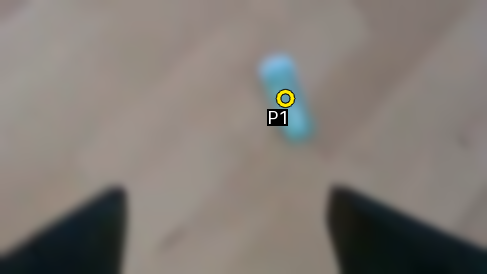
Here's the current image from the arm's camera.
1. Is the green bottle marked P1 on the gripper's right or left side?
right
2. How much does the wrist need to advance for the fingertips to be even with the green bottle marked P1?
23.5 cm
